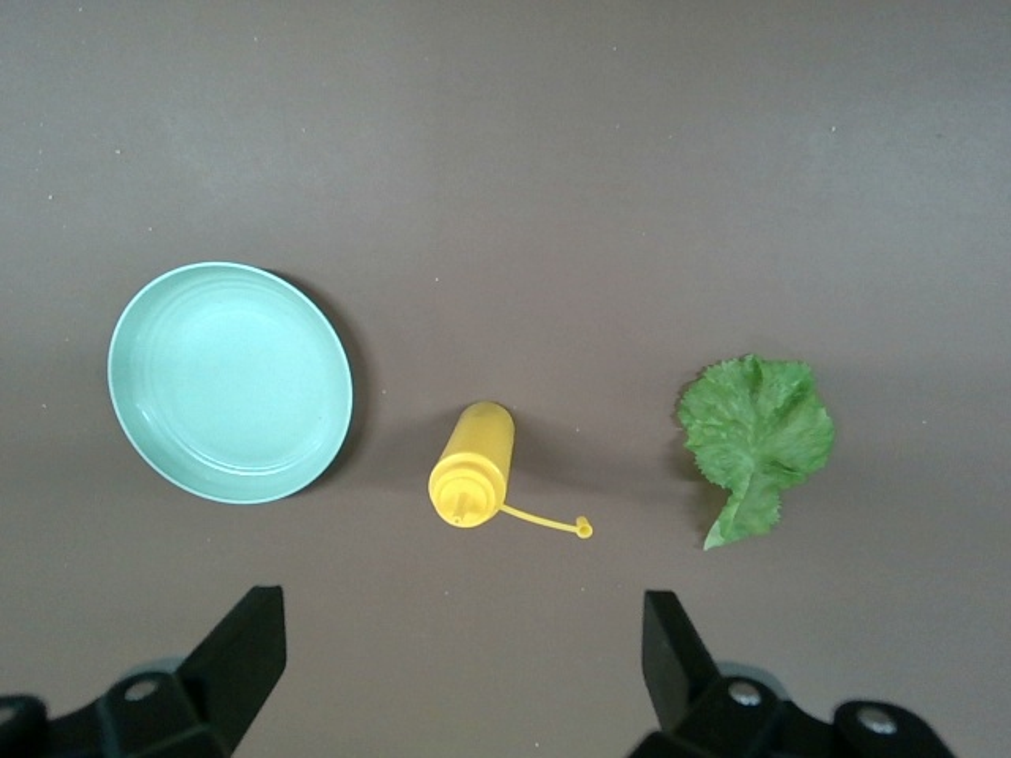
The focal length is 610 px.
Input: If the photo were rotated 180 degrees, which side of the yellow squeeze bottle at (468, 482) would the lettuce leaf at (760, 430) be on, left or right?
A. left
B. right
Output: A. left
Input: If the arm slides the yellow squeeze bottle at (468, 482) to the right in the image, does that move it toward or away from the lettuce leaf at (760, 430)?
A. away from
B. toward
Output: B. toward
